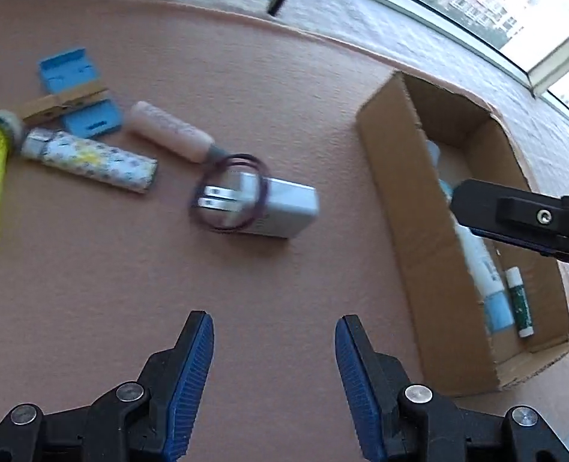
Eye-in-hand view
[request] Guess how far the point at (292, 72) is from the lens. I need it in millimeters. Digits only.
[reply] 318
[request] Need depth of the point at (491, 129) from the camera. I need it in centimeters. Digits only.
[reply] 34.5
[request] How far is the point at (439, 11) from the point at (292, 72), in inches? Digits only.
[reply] 19.5
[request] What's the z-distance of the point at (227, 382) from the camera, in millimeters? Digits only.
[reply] 186
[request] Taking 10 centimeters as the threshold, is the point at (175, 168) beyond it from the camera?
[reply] Yes.
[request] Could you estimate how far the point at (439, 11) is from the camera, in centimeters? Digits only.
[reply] 58.8
